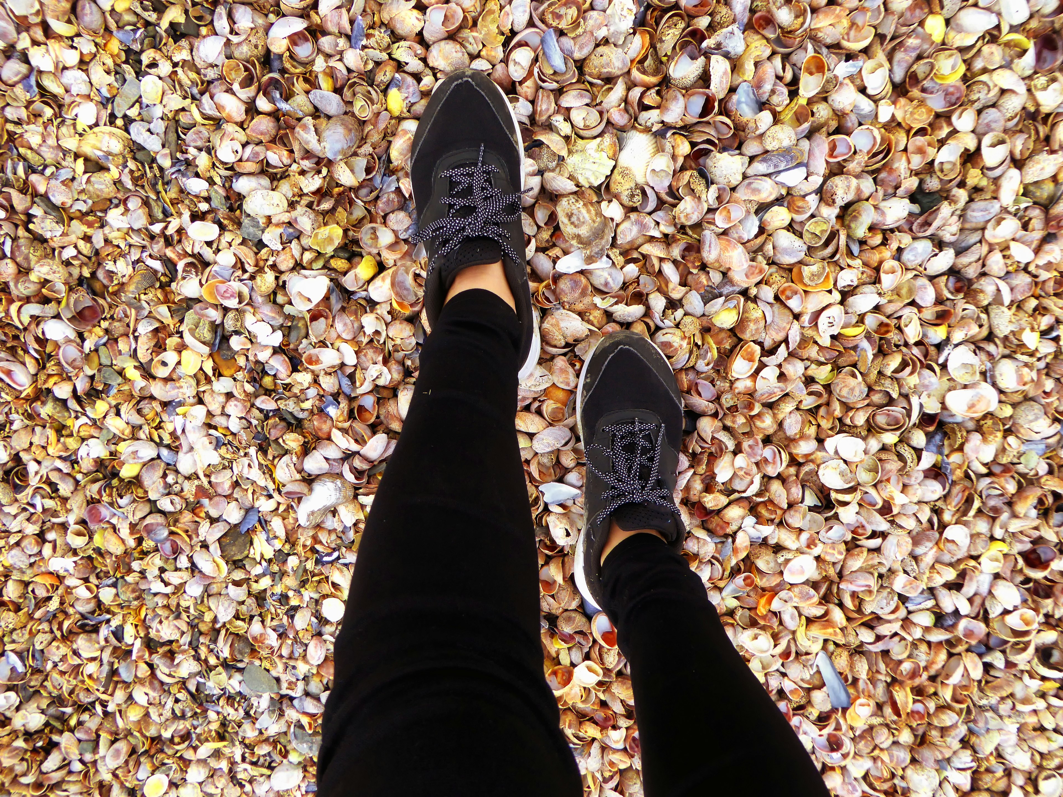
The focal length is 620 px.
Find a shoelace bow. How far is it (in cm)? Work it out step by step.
Location: (479, 215)
Endpoints: (428, 272), (498, 169)
Apparent size = sqrt((498 - 428)^2 + (272 - 169)^2) = 125 px
True size ≈ 9.5 cm
Distance = focal length * true size / apparent size = 620 * 9.5 / 125 = 47.1 cm
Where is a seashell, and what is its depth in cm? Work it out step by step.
Location: (632, 166)
Endpoints: (621, 201), (644, 133)
Apparent size = sqrt((644 - 621)^2 + (201 - 133)^2) = 72 px
True size ≈ 5.6 cm
Distance = focal length * true size / apparent size = 620 * 5.6 / 72 = 48.2 cm
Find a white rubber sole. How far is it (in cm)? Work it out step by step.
Location: (534, 308)
Endpoints: (493, 81), (529, 374)
Apparent size = sqrt((529 - 493)^2 + (374 - 81)^2) = 295 px
True size ≈ 23.8 cm
Distance = focal length * true size / apparent size = 620 * 23.8 / 295 = 50.0 cm
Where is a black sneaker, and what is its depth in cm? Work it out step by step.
Location: (471, 192)
Endpoints: (454, 73), (522, 377)
Apparent size = sqrt((522 - 454)^2 + (377 - 73)^2) = 312 px
True size ≈ 24.1 cm
Distance = focal length * true size / apparent size = 620 * 24.1 / 312 = 47.9 cm
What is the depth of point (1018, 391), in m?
0.479
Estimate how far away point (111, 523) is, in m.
0.516
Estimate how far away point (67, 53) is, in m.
0.469
